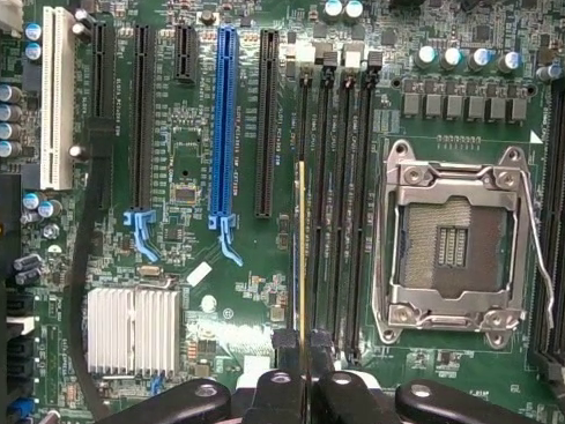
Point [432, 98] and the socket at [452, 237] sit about 7 cm from each other.
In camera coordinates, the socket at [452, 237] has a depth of 23 cm.
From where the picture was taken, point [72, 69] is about 22 cm away.
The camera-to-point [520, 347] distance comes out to 23 cm.
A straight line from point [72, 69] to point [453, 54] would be 19 cm long.
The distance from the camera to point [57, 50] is 21 cm.
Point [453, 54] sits 22 cm from the camera.
